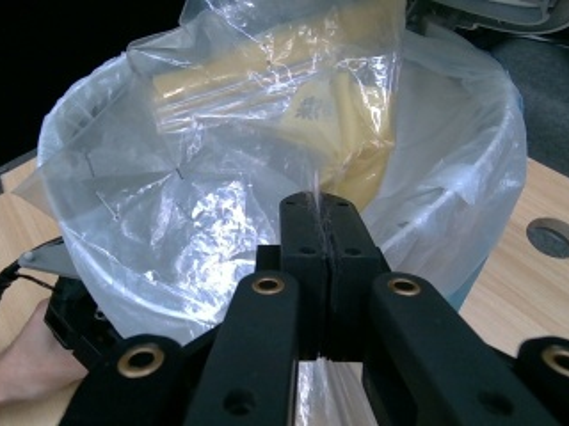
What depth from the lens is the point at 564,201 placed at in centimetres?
41.4

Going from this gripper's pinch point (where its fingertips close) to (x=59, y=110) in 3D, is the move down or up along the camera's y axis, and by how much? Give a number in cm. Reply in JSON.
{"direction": "up", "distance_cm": 6.0}

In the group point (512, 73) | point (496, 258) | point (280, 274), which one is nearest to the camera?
point (280, 274)

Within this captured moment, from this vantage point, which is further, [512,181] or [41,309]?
[41,309]

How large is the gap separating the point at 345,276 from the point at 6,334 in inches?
17.46

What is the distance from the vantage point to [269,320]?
6.4 cm

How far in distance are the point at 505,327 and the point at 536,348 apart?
33.4 cm

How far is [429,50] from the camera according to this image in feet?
0.63

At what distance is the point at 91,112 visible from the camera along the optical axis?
202 mm

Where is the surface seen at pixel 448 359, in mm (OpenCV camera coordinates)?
(24, 21, 56)

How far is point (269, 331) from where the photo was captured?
0.06 metres

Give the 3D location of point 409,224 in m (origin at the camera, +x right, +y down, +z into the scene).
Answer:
(0.042, 0.004, 0.131)

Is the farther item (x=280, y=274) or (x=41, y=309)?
(x=41, y=309)

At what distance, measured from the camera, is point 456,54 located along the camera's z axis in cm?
18.4

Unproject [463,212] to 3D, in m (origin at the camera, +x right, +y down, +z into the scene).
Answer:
(0.065, 0.000, 0.141)

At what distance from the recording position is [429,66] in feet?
0.64

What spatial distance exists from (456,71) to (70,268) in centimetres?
25.0

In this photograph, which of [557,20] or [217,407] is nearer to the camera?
[217,407]

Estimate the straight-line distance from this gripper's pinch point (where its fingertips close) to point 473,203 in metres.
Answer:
0.07

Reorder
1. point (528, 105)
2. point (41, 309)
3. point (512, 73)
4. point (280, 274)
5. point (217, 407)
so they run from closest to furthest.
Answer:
point (217, 407) < point (280, 274) < point (41, 309) < point (528, 105) < point (512, 73)

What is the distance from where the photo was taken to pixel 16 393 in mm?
305

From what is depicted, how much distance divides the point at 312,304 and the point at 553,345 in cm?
4.3

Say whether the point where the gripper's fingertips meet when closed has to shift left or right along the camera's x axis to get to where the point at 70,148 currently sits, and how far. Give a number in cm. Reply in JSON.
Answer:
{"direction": "left", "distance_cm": 11.2}

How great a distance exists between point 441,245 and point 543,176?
0.38 metres

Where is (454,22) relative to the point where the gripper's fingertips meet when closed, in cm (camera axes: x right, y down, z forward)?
(7.9, -10.7, 8.6)

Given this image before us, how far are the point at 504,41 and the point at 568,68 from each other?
26.5 cm

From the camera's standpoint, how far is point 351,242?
8.8 centimetres
